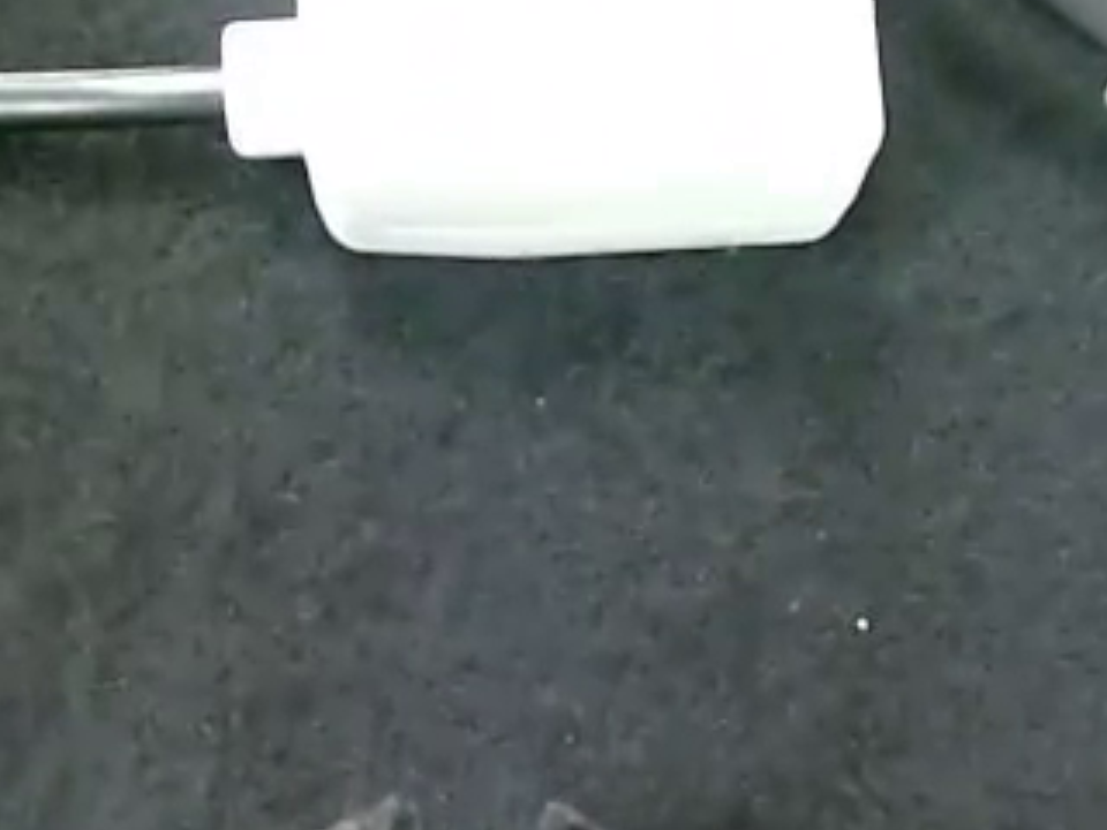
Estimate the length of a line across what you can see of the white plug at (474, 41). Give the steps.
True span ≈ 5.7 cm
Edge pixels: (221, 55), (874, 19)
Span in the image = √((874 - 221)² + (55 - 19)²) = 654 px
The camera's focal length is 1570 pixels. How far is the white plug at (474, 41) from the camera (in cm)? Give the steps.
Distance = focal length · true span / span in the image = 1570 · 5.7 / 654 = 13.7 cm
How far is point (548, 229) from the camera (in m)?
0.14
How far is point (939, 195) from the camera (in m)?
0.15
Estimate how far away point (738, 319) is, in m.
0.14
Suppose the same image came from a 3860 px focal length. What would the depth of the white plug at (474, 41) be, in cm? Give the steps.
Distance = focal length · true span / span in the image = 3860 · 5.7 / 654 = 33.6 cm
